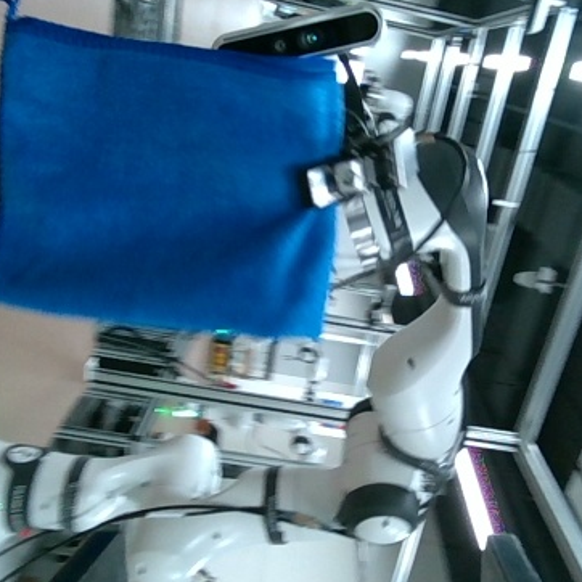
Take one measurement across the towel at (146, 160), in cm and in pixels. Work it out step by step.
True size ≈ 16.2 cm
Endpoints: (133, 324), (156, 43)
Apparent size = √((156 - 133)² + (324 - 43)²) = 282 px
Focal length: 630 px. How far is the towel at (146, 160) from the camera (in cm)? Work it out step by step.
Distance from the camera = focal length · true size / apparent size = 630 · 16.2 / 282 = 36.2 cm
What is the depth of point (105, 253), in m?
0.364
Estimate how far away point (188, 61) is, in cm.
35.6
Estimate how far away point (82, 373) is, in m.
1.468
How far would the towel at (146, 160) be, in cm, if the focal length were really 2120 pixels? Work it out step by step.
Distance from the camera = focal length · true size / apparent size = 2120 · 16.2 / 282 = 121.8 cm
